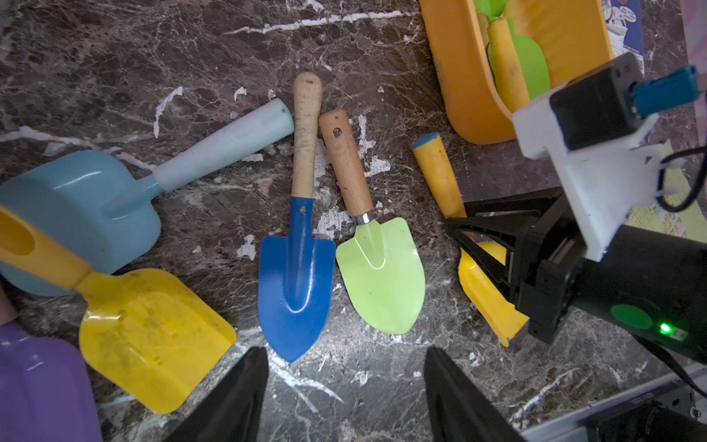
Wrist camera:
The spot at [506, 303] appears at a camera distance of 24.3 centimeters.
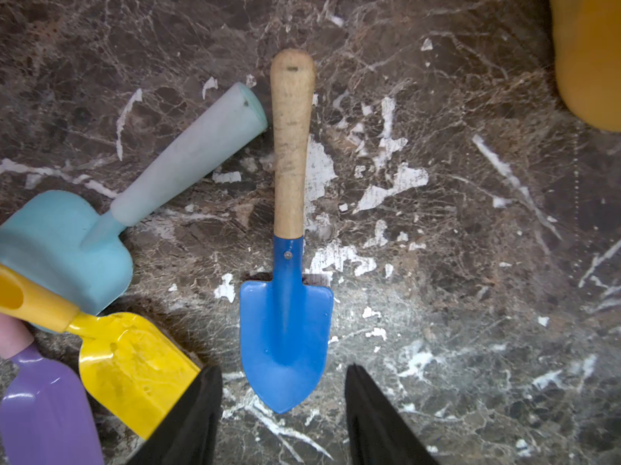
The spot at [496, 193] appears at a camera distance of 17.7 centimeters.
